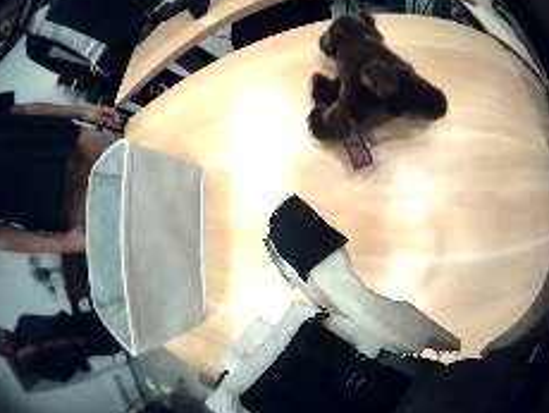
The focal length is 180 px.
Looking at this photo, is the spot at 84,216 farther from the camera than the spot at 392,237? yes
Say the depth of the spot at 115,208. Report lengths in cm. 32.4
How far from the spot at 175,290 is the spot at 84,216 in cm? 49.2
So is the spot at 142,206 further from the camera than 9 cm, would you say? yes
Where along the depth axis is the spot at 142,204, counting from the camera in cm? 20.5
